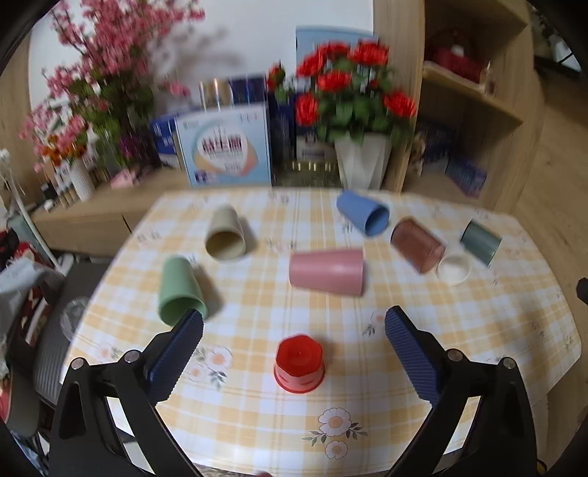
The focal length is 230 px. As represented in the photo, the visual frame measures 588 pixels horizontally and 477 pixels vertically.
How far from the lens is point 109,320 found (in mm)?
286

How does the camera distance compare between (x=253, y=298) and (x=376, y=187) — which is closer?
(x=253, y=298)

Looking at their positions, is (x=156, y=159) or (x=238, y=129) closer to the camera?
(x=238, y=129)

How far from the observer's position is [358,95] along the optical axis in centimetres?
37.5

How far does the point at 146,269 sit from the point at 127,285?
5.2 cm

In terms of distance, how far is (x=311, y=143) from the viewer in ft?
2.420

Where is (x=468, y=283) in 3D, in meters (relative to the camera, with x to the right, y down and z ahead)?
(0.342, 0.078, 0.336)

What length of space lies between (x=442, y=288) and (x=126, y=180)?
112.6cm

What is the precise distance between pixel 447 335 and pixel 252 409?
0.979 feet

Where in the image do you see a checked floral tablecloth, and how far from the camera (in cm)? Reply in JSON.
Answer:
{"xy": [478, 330], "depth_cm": 26.4}

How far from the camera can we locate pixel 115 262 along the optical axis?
1.274ft

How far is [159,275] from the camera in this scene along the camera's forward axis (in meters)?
0.368

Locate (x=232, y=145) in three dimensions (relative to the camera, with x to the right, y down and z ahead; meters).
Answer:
(-0.169, -0.276, 0.576)

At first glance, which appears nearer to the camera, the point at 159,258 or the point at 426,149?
the point at 159,258

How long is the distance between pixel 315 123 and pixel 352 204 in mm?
200

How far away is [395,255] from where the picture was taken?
1.305 ft

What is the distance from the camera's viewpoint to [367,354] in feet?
0.870

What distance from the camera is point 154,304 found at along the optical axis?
320 millimetres
